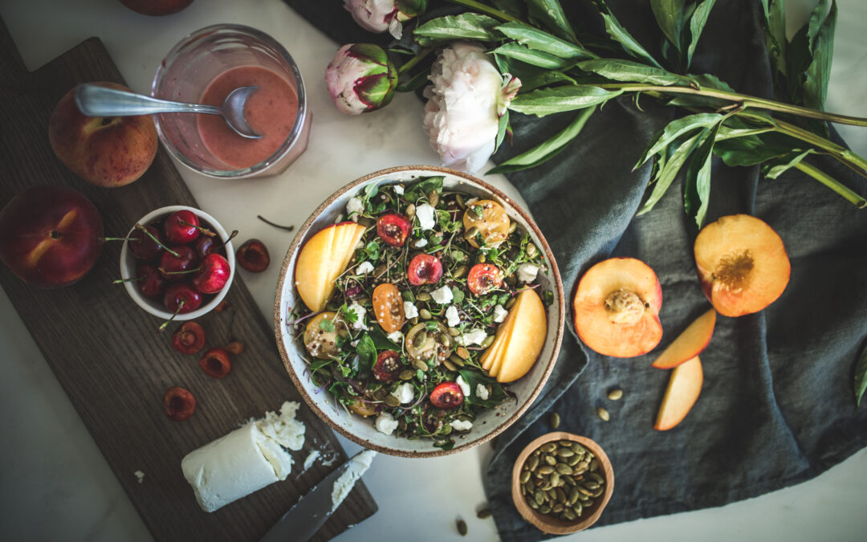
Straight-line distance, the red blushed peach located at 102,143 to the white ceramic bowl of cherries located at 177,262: 0.100 m.
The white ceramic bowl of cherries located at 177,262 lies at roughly 0.416 m from the camera.
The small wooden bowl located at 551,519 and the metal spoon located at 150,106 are 0.419 m apart.
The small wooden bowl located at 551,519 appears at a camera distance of 0.485 m.
